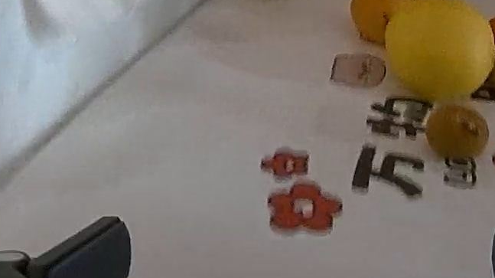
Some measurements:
Query: Once the picture is rotated 180 degrees, which would have the larger top-origin y pixel value, the big yellow fruit at (441, 46) or the small brown-green round fruit at (457, 132)?
(A) the small brown-green round fruit
(B) the big yellow fruit
Result: (B)
Query: Would a gripper entering from the right border of the photo reach the small brown-green round fruit at (457, 132) sooner than one entering from the left border?
(A) no
(B) yes
Result: (B)
Query: After a top-bottom mirror of this image, would the small brown-green round fruit at (457, 132) sit in the left or right half?
(A) left
(B) right
Result: (B)
